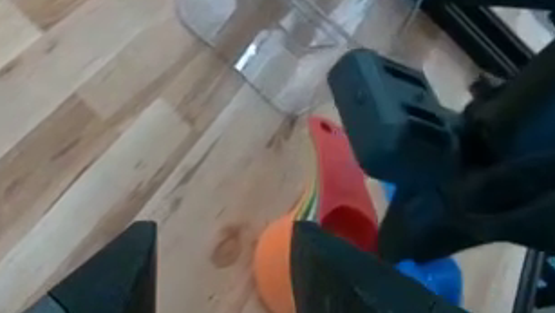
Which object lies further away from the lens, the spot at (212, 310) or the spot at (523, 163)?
the spot at (212, 310)
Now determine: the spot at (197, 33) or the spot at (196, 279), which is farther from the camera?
the spot at (197, 33)
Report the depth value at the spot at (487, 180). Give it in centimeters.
24.4 centimeters
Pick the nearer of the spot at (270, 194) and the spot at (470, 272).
the spot at (270, 194)
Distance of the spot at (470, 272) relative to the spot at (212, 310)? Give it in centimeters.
27.2 centimeters
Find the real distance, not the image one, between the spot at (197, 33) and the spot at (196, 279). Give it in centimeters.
20.3 centimeters
